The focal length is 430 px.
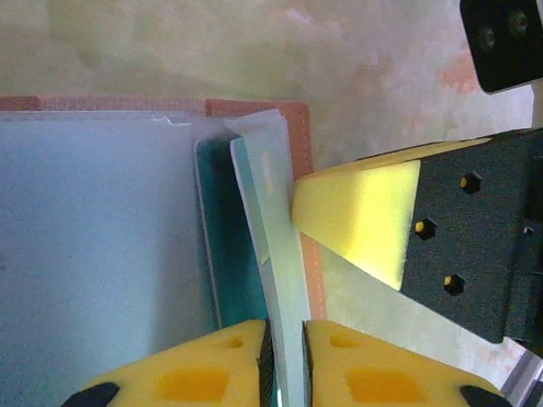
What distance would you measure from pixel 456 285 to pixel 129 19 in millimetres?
113

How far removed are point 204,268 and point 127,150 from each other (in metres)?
0.038

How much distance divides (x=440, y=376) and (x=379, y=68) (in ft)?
0.528

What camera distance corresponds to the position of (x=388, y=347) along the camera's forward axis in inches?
3.03

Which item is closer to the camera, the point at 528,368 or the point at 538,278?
the point at 538,278

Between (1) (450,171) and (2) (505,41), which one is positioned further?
(2) (505,41)

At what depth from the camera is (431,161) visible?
4.46 inches

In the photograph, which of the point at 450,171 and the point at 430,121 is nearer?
the point at 450,171

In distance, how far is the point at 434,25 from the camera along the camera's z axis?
0.244 meters

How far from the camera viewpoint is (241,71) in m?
0.136

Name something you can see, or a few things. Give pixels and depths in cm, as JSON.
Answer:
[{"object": "blue-grey inner panel", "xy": [65, 246], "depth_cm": 9.2}]

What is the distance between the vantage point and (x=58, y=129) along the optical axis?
0.091m

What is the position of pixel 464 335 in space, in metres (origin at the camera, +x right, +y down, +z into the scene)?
(0.132, 0.089, 0.294)

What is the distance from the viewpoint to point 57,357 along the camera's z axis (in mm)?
92

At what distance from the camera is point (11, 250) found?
8.4 centimetres

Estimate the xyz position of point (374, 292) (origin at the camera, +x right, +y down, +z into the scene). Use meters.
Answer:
(0.048, 0.041, 0.203)

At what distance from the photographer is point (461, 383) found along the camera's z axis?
0.213ft
